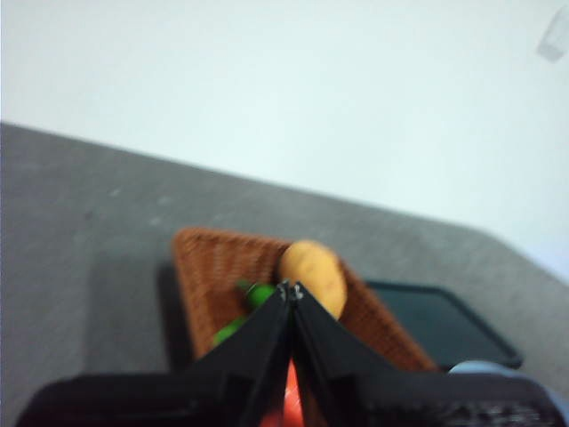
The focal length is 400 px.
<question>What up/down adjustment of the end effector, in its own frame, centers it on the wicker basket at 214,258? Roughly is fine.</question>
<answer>In the gripper frame, the vertical correction needed to align with the wicker basket at 214,258 is 11 centimeters down.</answer>
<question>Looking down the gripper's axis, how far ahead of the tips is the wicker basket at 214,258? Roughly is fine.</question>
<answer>Along where the gripper points, the separation between its tips and the wicker basket at 214,258 is 25 centimeters.</answer>
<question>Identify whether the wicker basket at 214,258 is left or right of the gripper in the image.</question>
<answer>In the photo, the wicker basket at 214,258 is found to the left of the gripper.</answer>
